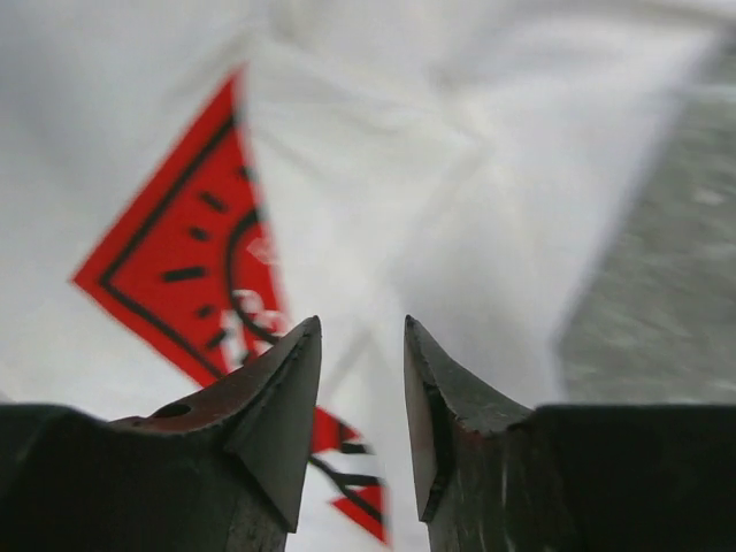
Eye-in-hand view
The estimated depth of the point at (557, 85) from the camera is 187mm.
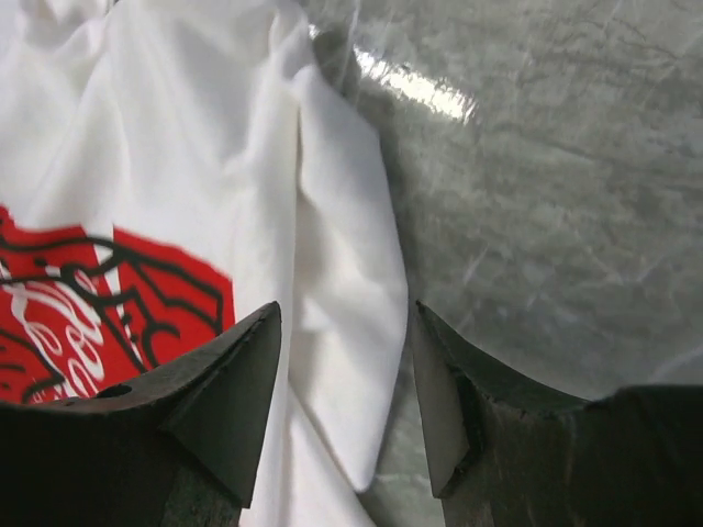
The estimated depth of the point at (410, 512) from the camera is 214mm.
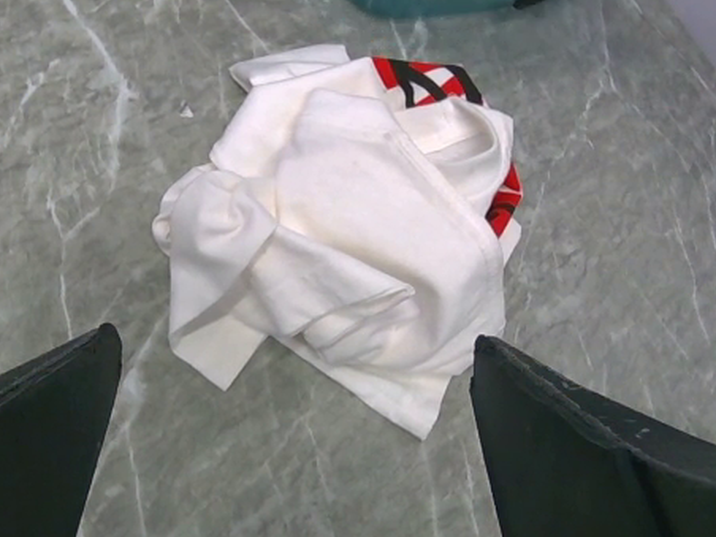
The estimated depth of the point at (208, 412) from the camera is 347mm.
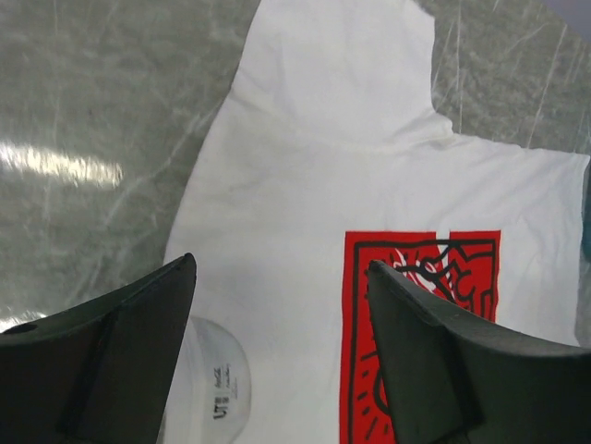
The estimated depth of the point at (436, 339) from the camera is 77mm.
